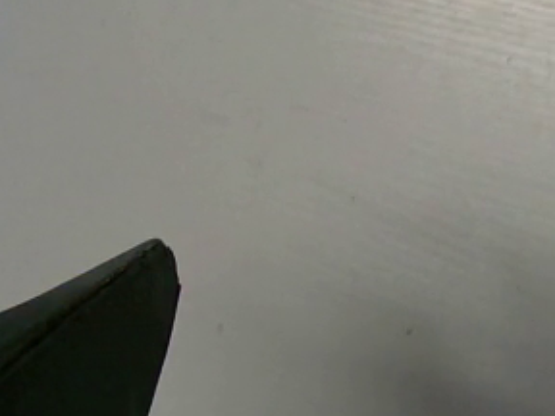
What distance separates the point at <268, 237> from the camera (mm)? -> 281 millimetres
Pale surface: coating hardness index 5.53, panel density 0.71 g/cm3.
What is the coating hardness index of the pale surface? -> It is 5.53.
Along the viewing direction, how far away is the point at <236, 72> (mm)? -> 280 millimetres
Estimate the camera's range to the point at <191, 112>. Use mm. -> 288 millimetres
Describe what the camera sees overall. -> A plain, pale grey surface fills most of the view, with a few small dark specks and faint streaks on it. A dark, pointed shape, likely part of the gripper, comes in from the lower left corner. The lower right is a little dimmer than the rest.
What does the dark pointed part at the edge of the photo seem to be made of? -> It looks like dark plastic or rubber.
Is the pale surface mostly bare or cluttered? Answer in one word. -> Bare
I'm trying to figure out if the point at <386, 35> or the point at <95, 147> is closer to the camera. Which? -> The point at <386, 35>
